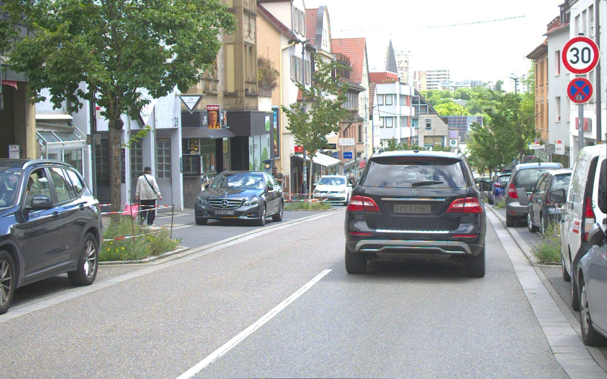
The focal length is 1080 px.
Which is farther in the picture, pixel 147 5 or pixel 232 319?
pixel 147 5

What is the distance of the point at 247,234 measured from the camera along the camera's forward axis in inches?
1004

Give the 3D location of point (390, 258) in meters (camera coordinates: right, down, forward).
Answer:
(1.17, 0.94, 14.15)

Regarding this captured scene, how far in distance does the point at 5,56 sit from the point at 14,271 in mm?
9865

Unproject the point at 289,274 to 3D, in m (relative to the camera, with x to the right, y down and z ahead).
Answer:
(-0.17, 1.26, 15.45)

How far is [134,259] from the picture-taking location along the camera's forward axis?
17.5 metres

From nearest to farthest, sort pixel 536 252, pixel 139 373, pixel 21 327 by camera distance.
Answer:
pixel 139 373 → pixel 21 327 → pixel 536 252

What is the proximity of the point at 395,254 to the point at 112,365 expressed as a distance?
20.2 feet

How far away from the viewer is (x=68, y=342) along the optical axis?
32.1 ft

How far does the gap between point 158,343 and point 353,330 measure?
6.13 ft

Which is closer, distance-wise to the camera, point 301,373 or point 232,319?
point 301,373

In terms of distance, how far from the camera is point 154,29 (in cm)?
1876

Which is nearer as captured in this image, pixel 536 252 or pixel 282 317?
pixel 282 317

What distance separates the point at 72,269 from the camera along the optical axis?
13.6 m

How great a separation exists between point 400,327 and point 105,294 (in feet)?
14.9

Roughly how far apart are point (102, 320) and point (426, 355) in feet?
12.7

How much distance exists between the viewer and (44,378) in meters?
8.06

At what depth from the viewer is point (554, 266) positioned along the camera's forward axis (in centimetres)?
1678

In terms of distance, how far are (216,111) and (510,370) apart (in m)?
32.9

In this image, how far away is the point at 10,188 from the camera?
47.8 ft

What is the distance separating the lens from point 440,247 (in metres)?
13.7

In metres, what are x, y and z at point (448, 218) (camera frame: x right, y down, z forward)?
(1.87, 0.42, 13.83)

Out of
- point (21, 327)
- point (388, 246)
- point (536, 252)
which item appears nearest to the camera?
point (21, 327)
